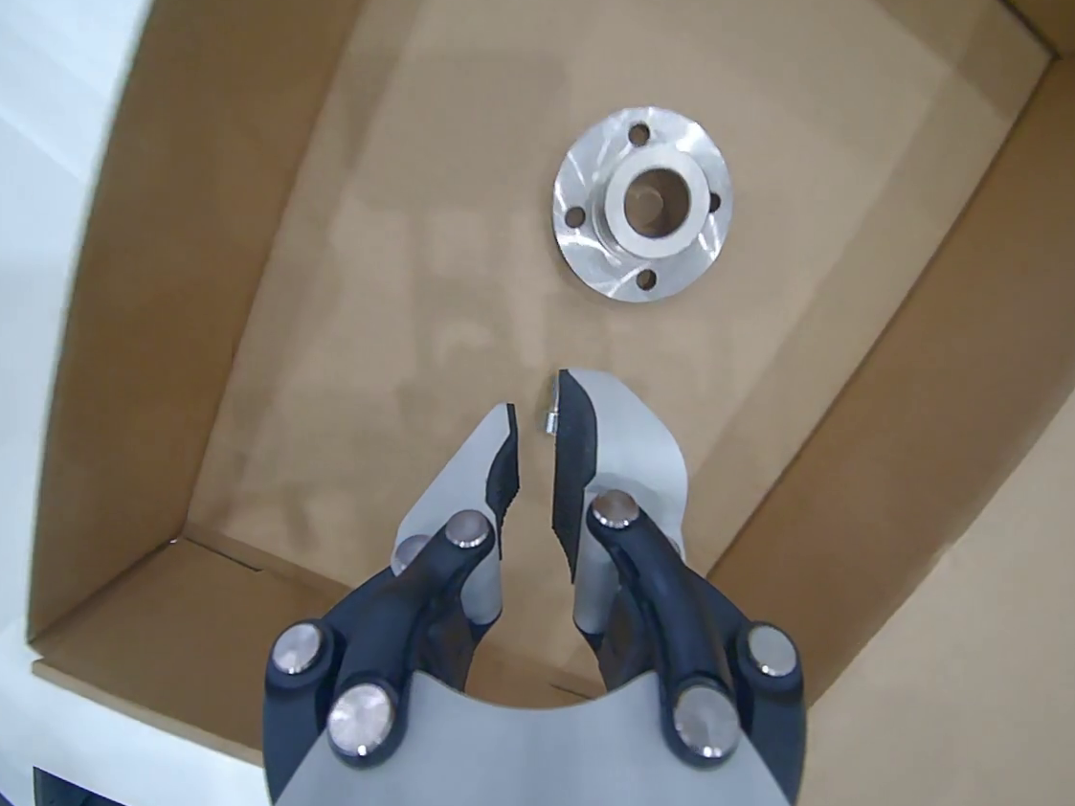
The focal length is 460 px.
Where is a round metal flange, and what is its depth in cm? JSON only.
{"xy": [642, 199], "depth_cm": 14.5}
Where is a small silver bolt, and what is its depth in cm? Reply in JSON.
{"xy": [362, 715], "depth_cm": 5.5}
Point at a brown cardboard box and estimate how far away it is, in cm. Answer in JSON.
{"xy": [320, 266], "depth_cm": 15.2}
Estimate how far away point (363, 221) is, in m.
0.148
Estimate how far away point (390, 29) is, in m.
0.132
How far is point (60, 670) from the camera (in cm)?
12.2
